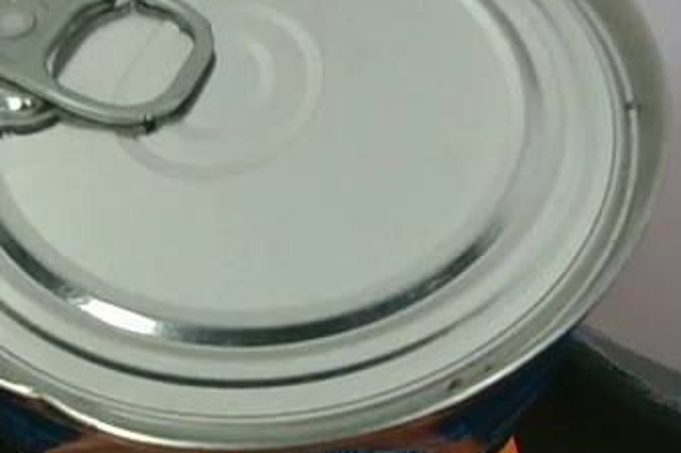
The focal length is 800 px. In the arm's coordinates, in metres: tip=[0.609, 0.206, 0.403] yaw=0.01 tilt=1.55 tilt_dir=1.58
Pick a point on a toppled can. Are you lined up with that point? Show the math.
Toppled can: pixel (251, 147)
Going straight down, the gripper lands at: (266, 315)
Offset right in the picture: about 0.000 m
Offset up in the picture: about -0.021 m (measured parallel to the ground, though from here the point appears above the landing spot)
Picture right, in the arm's axes = (cos(yaw), sin(yaw)) = (cos(0.01), sin(0.01)) = (1.000, 0.010)
Picture up, in the arm's axes = (-sin(yaw), cos(yaw)) = (-0.010, 1.000)
Move = offset right * picture right + offset up * picture up = 0.000 * (1.000, 0.010) + (-0.021) * (-0.010, 1.000) = (0.000, -0.021) m
Target = tip + move = (0.609, 0.206) + (0.000, -0.021) = (0.609, 0.185) m
Distance to move = sqrt(0.000^2 + (-0.021)^2) = 0.021 m
Lined up (within 0.02 m)? 0.021 >= 0.02, so no
